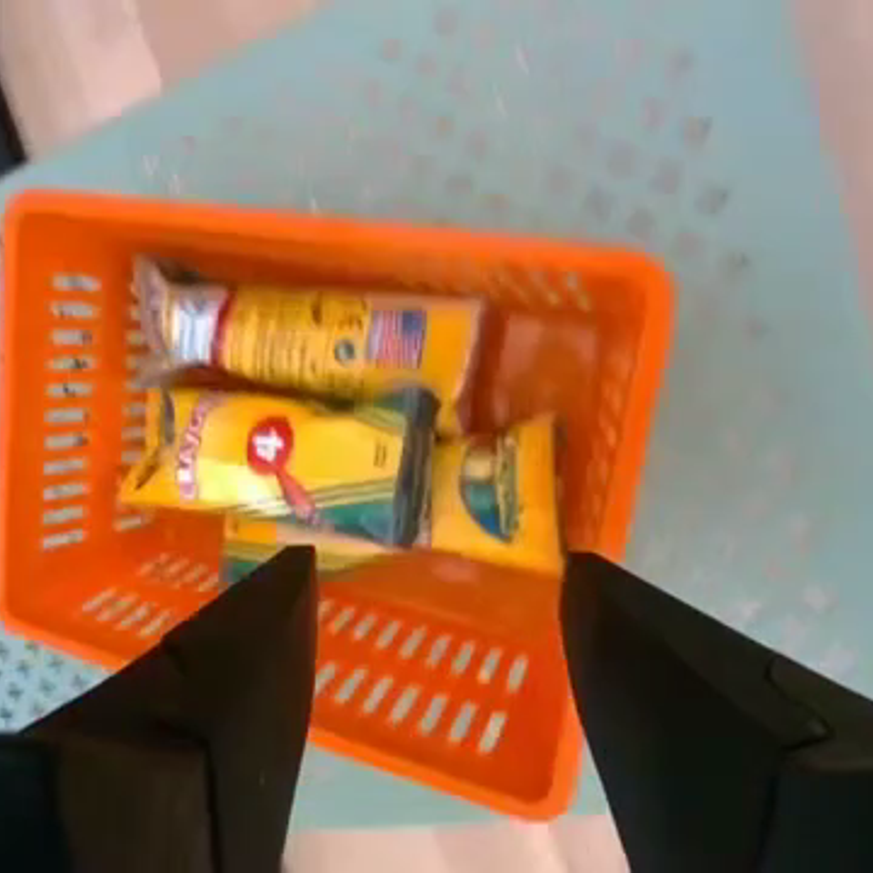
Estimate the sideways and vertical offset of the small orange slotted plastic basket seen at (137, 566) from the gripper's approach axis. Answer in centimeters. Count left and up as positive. 7.7, -5.8
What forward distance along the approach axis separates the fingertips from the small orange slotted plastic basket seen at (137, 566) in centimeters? 11.0
